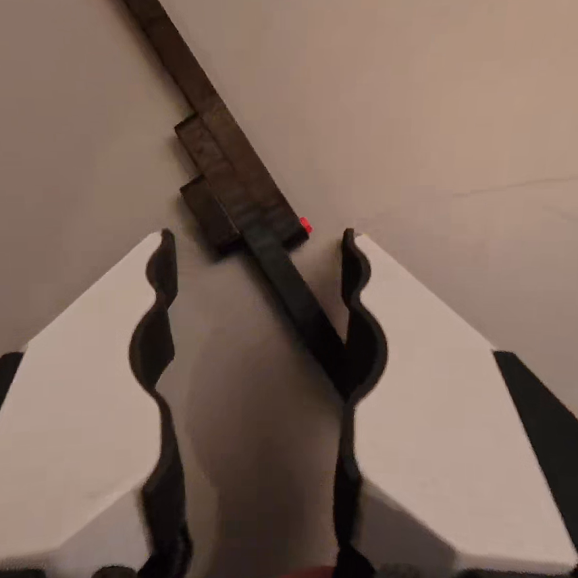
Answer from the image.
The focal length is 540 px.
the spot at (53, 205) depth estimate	154 mm
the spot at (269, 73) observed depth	160 mm
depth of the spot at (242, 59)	160 mm
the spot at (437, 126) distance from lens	161 mm
